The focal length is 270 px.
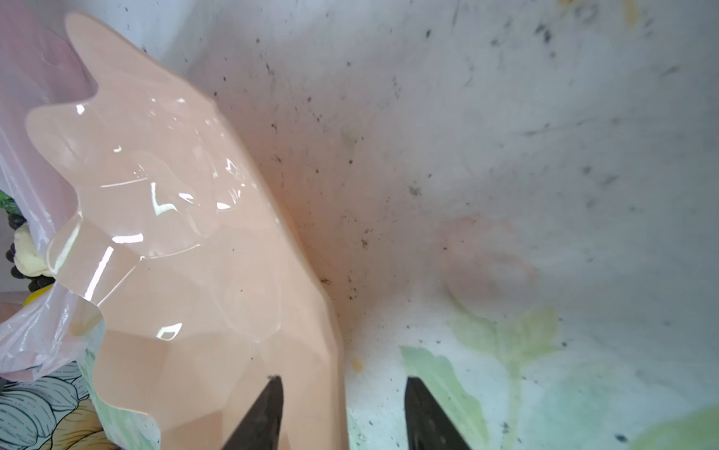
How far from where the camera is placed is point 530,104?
9.6 centimetres

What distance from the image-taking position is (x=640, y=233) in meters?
0.089

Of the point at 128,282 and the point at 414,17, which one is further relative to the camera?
the point at 128,282

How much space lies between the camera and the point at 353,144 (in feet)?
0.421

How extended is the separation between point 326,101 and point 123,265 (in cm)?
19.6

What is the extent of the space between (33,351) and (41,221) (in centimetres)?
12.5

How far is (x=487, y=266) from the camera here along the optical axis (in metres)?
0.111

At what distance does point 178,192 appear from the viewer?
0.522 ft

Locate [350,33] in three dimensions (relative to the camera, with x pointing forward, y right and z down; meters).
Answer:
(0.120, -0.005, -0.076)

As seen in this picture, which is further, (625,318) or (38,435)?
(38,435)

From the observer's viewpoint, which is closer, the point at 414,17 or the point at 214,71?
the point at 414,17

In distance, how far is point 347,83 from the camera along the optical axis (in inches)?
4.89

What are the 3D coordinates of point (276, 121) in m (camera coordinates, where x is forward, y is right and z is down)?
(0.147, -0.046, -0.052)

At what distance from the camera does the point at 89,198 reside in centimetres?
16.9

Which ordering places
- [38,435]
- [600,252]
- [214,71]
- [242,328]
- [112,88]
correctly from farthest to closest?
[38,435] > [242,328] > [214,71] > [112,88] > [600,252]

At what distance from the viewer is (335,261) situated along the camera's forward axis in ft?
0.479

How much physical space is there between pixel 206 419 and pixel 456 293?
7.73 inches

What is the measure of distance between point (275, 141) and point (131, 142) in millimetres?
77

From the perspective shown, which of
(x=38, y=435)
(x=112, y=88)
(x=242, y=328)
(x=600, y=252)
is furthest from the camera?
(x=38, y=435)

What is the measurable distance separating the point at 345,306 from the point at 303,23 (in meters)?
0.133

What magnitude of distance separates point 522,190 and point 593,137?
0.075 feet

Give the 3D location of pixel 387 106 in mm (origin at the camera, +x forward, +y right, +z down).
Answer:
(118, 11, -47)

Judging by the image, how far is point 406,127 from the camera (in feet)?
0.380
